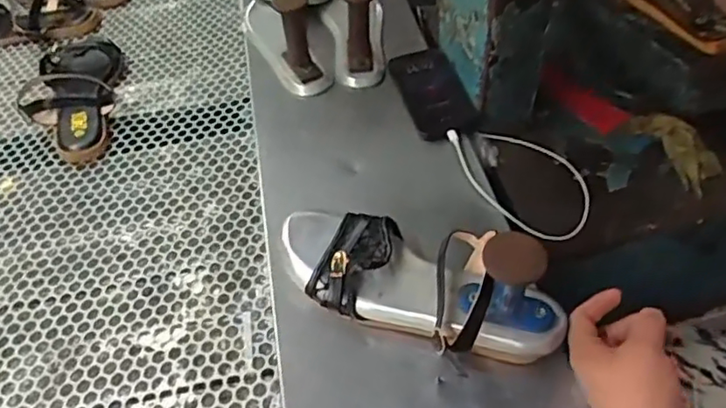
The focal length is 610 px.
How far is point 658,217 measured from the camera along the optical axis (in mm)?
628

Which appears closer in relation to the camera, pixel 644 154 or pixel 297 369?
pixel 297 369

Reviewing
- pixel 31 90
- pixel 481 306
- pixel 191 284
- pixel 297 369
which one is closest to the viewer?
pixel 481 306

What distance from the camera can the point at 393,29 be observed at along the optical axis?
0.90 meters

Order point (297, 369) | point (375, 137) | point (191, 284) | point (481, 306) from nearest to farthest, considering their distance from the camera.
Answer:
1. point (481, 306)
2. point (297, 369)
3. point (191, 284)
4. point (375, 137)

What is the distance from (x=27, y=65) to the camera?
0.90 metres

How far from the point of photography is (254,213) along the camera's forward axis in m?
0.65

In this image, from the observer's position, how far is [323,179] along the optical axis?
664 mm

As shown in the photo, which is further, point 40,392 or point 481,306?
point 40,392

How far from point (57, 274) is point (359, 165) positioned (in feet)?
1.10

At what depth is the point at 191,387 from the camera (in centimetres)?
53.9

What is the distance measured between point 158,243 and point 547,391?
41.3cm

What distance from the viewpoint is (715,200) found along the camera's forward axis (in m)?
0.65

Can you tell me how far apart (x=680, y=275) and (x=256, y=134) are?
0.53 m

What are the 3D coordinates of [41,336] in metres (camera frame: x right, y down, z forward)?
(-0.308, 0.127, 0.588)

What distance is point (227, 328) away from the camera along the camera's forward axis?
0.57 m

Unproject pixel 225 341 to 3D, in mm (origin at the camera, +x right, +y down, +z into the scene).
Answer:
(-127, 127, 565)

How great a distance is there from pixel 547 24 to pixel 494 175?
6.63 inches

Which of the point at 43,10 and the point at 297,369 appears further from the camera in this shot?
the point at 43,10

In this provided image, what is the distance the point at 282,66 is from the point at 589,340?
1.668 feet

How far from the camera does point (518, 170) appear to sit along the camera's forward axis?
679 millimetres

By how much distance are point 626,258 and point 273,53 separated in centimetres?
50.9

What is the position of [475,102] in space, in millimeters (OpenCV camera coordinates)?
(126, -114, 687)
